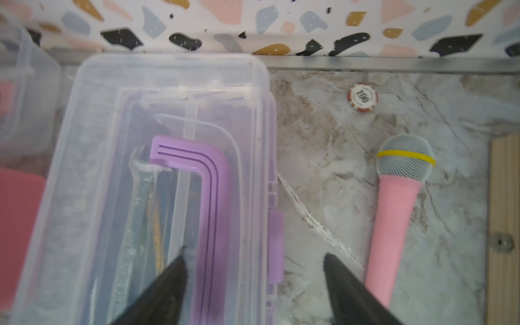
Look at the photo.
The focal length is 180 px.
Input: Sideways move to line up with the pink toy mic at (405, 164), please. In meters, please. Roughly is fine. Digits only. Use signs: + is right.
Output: 0.15
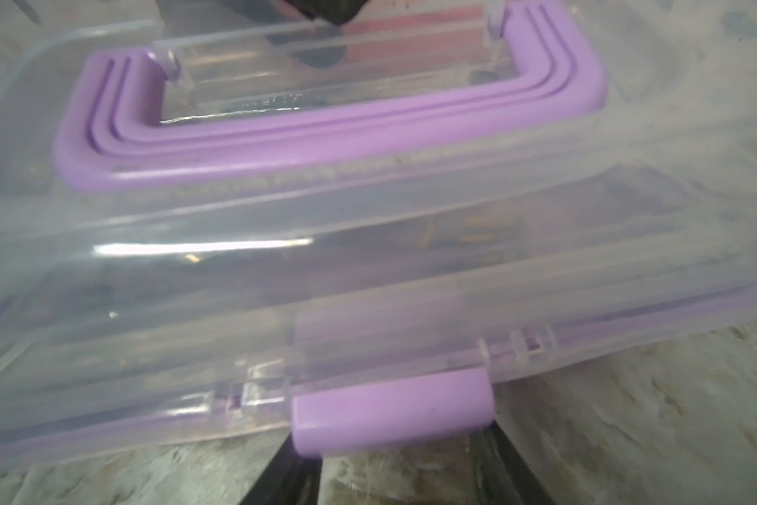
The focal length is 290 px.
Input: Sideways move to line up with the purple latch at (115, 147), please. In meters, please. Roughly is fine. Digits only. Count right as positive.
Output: -0.07
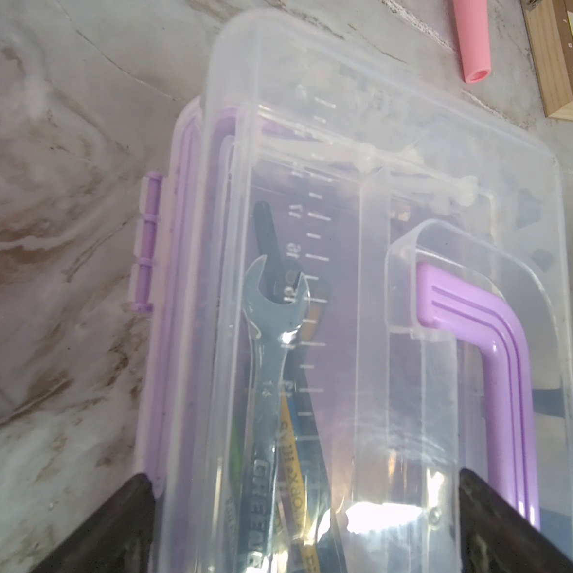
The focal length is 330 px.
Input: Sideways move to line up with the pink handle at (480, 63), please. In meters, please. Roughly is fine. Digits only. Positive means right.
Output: 0.16
